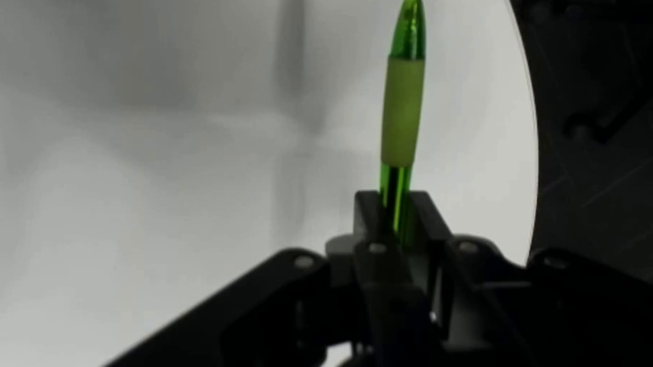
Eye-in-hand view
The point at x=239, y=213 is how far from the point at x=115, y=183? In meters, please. about 0.05 m
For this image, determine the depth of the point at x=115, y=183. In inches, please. about 8 in
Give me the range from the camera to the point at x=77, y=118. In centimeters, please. about 19 cm
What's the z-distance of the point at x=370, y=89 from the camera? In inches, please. about 9 in
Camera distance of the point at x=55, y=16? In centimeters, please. about 17 cm
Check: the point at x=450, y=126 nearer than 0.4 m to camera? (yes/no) yes
